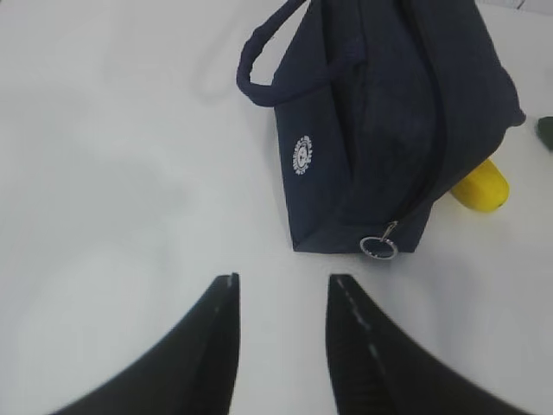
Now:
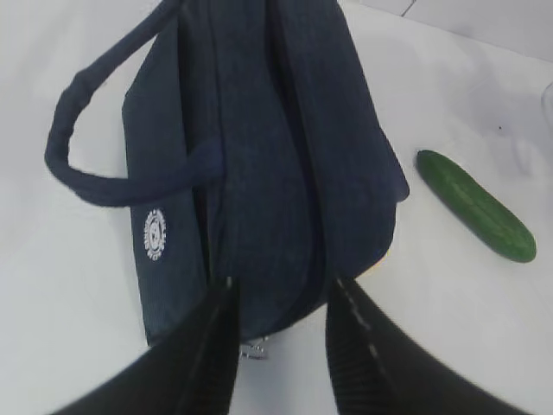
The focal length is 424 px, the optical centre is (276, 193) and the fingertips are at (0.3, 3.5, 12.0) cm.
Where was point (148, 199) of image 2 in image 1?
[308, 92]
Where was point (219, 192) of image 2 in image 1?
[363, 72]
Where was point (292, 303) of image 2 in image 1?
[419, 168]
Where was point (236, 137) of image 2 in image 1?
[374, 38]
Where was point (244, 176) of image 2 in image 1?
[381, 63]
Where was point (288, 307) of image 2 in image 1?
[415, 175]
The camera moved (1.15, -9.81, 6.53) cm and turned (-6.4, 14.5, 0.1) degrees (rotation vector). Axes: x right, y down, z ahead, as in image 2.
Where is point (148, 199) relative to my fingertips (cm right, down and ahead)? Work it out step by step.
Match in image 1: (308, 92)
Lens distortion: small
With the camera's turn undone = (308, 92) rotated by (6.4, -14.5, -0.1) degrees = (199, 38)
Disparity in y = 38 - 199 = -161 px
Pixels from centre = 38 - 193 = -155 px
Depth = (focal length × move down - pixels from centre × move ahead) / disparity = (424 × (-9.81) - (-155) × 6.53) / (-161) = (-4159.44 - (-1012.15)) / (-161) = -3147.29 / (-161) = 19.5 cm
Right of the camera = (x - centre x) × depth / focal length = (148 - 276) × 19.5 / 424 = -5.9 cm
Down from the camera = (y - centre y) × depth / focal length = (199 - 193) × 19.5 / 424 = 0.3 cm
From the fingertips = (right, down, depth) - fingertips = (-5.9, 0.3, 19.5) - (0.3, 3.5, 12.0) = (-6.2, -3.2, 7.5) cm
Between the fingers? no
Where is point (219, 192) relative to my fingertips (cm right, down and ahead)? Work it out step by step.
Match in image 1: (363, 72)
Lens distortion: small
With the camera's turn undone = (363, 72) rotated by (6.4, -14.5, -0.1) degrees = (255, 22)
Disparity in y = 22 - 192 = -170 px
Pixels from centre = 22 - 193 = -171 px
Depth = (focal length × move down - pixels from centre × move ahead) / disparity = (424 × (-9.81) - (-171) × 6.53) / (-170) = (-4159.44 - (-1116.63)) / (-170) = -3042.81 / (-170) = 17.9 cm
Right of the camera = (x - centre x) × depth / focal length = (219 - 276) × 17.9 / 424 = -2.4 cm
Down from the camera = (y - centre y) × depth / focal length = (192 - 193) × 17.9 / 424 = 0.0 cm
From the fingertips = (right, down, depth) - fingertips = (-2.4, 0.0, 17.9) - (0.3, 3.5, 12.0) = (-2.7, -3.5, 5.9) cm
Between the fingers? no
